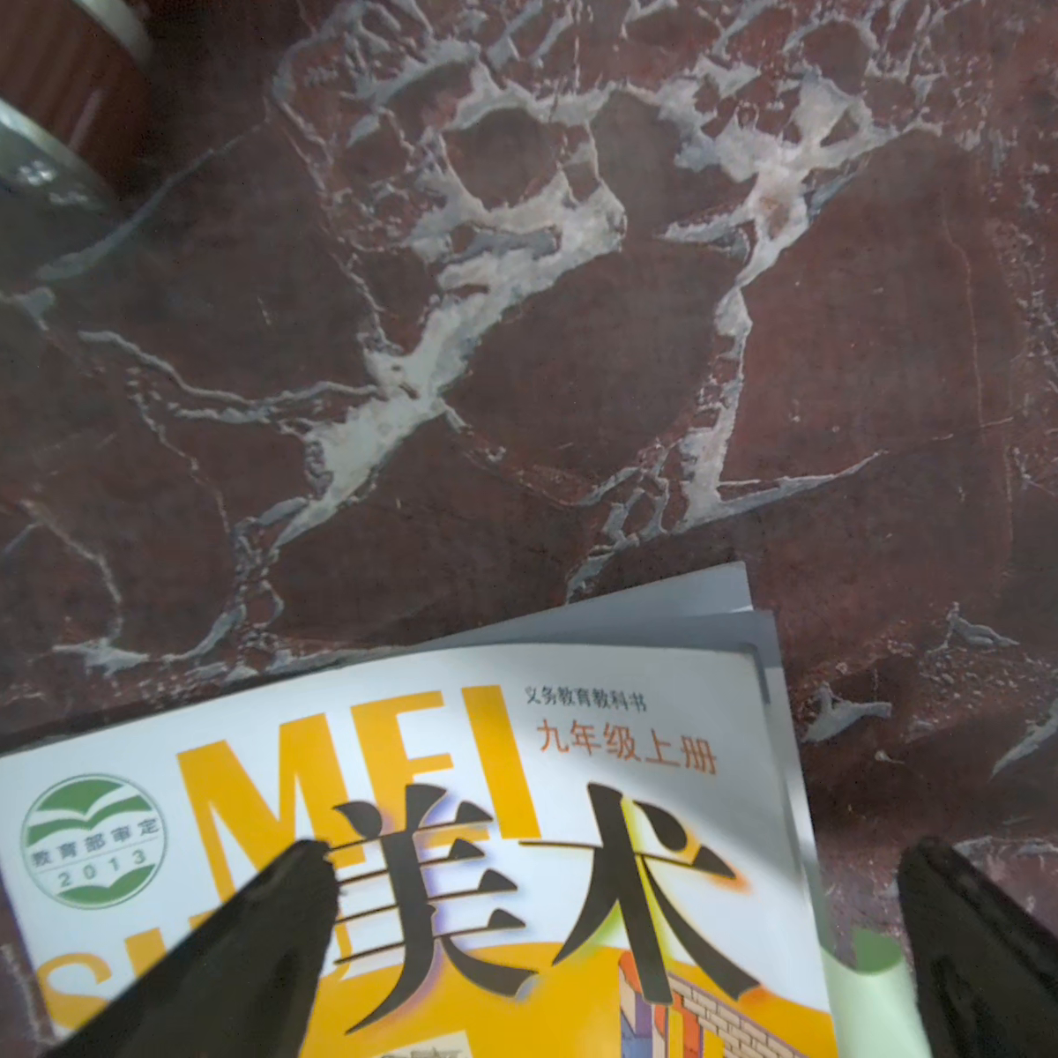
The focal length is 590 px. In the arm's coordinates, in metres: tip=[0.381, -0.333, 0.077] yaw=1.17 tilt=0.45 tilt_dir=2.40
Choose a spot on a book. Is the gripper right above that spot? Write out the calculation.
Book: at (543, 777)
Where the gripper would land: (590, 763)
Offset right in the image ≈ -0.009 m
Offset up in the image ≈ -0.006 m
Image right, in the arm's axes = (cos(yaw), sin(yaw)) = (cos(1.17), sin(1.17)) = (0.390, 0.921)
Image up, in the arm's axes = (-sin(yaw), cos(yaw)) = (-0.921, 0.390)
Move = offset right × image right + offset up × image up = -0.009 × (0.390, 0.921) + (-0.006) × (-0.921, 0.390) = (0.002, -0.011) m
New position = tip + move = (0.381, -0.333) + (0.002, -0.011) = (0.383, -0.344) m
Length of the move = √(0.002² + (-0.011)²) = 0.011 m
Lined up (within 0.02 m)? 0.011 < 0.02, so yes
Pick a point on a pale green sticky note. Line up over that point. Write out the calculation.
Pale green sticky note: at (873, 994)
Where the gripper would land: (590, 763)
Offset right in the image ≈ 0.047 m
Offset up in the image ≈ -0.028 m
Image right, in the arm's axes = (cos(yaw), sin(yaw)) = (cos(1.17), sin(1.17)) = (0.390, 0.921)
Image up, in the arm's axes = (-sin(yaw), cos(yaw)) = (-0.921, 0.390)
Move = offset right × image right + offset up × image up = 0.047 × (0.390, 0.921) + (-0.028) × (-0.921, 0.390) = (0.044, 0.032) m
New position = tip + move = (0.381, -0.333) + (0.044, 0.032) = (0.425, -0.301) m
Length of the move = √(0.044² + 0.032²) = 0.054 m
Lined up to begin with (within 0.02 m)? 0.054 ≥ 0.02, so no
